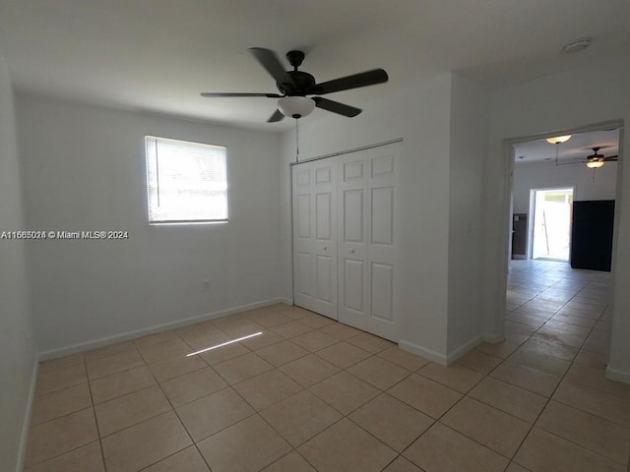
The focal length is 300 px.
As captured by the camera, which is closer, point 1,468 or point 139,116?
point 1,468

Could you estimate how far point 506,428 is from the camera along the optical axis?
1919 millimetres

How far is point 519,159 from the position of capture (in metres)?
7.29

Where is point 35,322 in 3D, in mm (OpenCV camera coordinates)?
(-2682, 828, 2863)

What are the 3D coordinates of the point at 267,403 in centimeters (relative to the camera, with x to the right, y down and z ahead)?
(-36, 125, 222)

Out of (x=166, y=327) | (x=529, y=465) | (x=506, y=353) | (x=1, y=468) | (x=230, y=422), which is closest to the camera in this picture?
(x=1, y=468)

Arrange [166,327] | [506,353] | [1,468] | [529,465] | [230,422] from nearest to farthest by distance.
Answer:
[1,468] → [529,465] → [230,422] → [506,353] → [166,327]

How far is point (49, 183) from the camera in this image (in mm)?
2891

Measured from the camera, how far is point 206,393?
2.35 m

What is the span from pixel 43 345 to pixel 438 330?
12.5ft

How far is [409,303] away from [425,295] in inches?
7.9

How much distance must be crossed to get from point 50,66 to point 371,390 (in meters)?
3.52

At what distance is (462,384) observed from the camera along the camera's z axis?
2.40 meters

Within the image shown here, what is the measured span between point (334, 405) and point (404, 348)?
1.13m

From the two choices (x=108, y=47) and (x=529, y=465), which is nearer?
(x=529, y=465)

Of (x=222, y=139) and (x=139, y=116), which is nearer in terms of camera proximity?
(x=139, y=116)

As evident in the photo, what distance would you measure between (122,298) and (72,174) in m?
1.38

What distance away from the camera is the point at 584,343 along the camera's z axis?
307cm

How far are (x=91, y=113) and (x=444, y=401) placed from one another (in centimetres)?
419

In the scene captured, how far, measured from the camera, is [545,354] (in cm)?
286

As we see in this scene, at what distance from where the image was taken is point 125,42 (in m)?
2.00

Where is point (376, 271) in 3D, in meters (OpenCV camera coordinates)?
(0.69, 0.40, 3.33)

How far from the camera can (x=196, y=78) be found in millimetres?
2518
